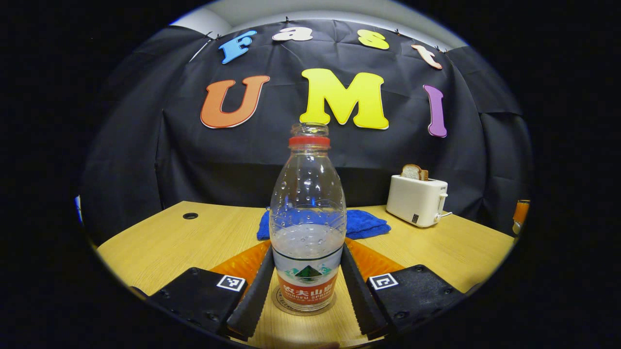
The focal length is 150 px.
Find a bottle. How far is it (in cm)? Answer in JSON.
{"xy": [307, 204], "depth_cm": 9.3}
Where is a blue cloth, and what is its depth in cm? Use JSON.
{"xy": [365, 226], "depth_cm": 34.7}
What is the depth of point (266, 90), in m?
0.483
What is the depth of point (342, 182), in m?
0.533
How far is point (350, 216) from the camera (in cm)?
42.0
